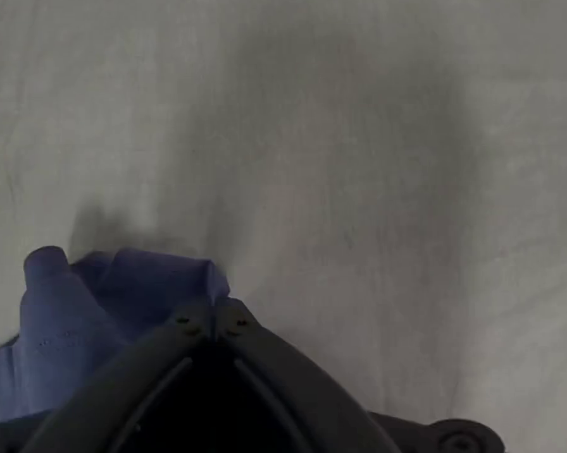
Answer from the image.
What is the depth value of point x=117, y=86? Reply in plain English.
From where the picture was taken, point x=117, y=86 is about 12 cm away.
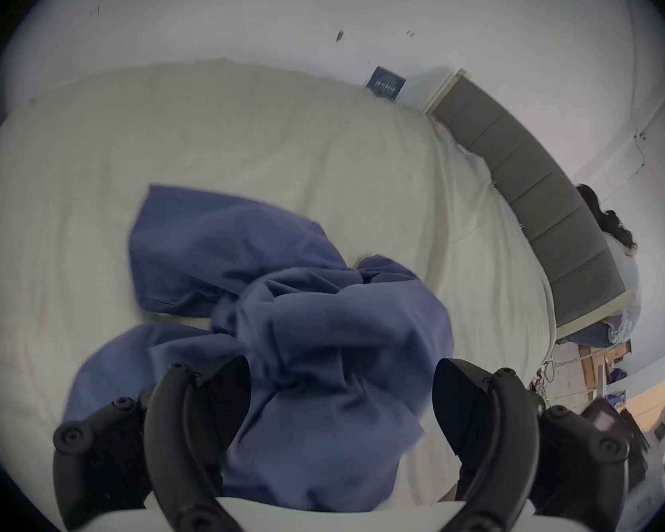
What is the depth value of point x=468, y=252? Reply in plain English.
From where the picture was taken, point x=468, y=252 is about 42 cm away.
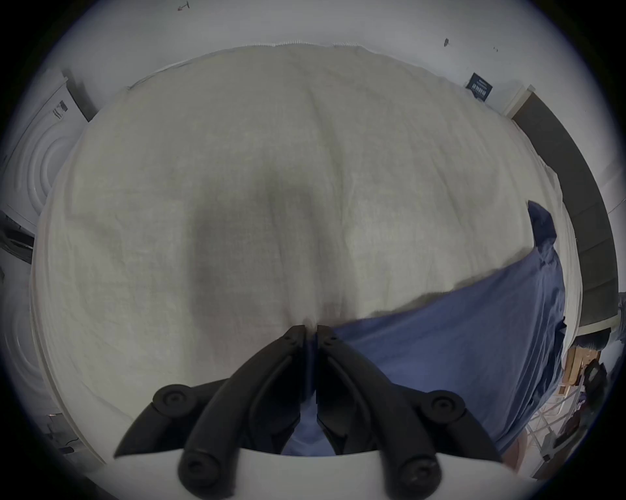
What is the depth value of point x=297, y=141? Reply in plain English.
From where the picture was taken, point x=297, y=141 is about 16 cm away.
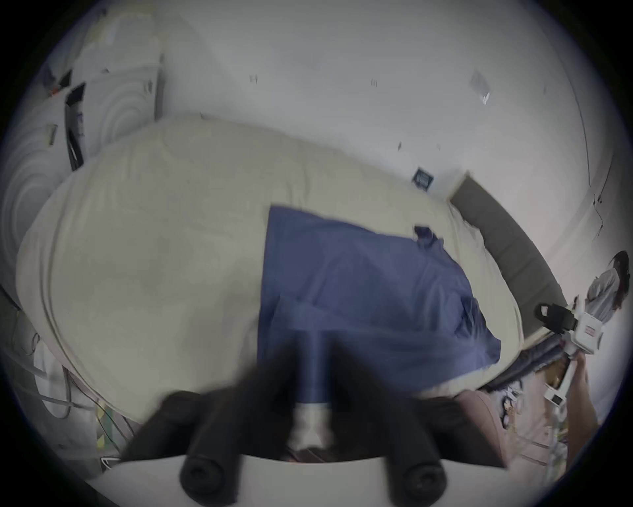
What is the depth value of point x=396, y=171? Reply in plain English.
From where the picture was taken, point x=396, y=171 is about 116 cm away.
